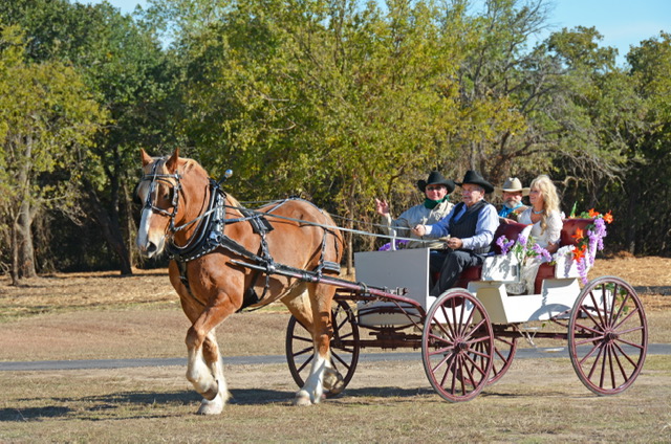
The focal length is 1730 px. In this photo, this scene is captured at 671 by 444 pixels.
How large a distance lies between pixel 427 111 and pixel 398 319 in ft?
97.3

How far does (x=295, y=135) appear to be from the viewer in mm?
45606

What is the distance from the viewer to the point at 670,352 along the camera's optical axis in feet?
85.1

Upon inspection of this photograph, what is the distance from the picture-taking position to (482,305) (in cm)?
1746

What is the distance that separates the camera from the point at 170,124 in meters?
63.5

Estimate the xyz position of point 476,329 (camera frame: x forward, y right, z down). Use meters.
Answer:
(16.78, 1.36, 1.04)

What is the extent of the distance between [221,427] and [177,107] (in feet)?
157

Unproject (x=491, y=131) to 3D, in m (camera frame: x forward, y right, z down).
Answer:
(53.19, 4.78, -2.78)

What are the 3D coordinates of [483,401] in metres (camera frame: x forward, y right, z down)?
(16.83, 1.44, 1.74)

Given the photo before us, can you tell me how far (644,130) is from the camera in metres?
66.8

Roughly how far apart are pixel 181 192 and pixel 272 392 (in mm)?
4299

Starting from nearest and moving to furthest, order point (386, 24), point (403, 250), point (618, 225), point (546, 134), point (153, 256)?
point (153, 256), point (403, 250), point (386, 24), point (546, 134), point (618, 225)

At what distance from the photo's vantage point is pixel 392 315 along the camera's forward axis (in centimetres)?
1771

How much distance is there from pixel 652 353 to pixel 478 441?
44.9 ft

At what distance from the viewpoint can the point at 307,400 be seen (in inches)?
656

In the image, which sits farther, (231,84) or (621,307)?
(231,84)

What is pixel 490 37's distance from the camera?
185ft

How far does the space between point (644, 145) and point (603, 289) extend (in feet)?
171

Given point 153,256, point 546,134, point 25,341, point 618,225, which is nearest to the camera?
point 153,256

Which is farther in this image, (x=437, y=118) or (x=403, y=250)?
(x=437, y=118)

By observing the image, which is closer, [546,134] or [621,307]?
[621,307]

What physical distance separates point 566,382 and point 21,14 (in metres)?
48.9

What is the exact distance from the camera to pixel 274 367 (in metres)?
24.3
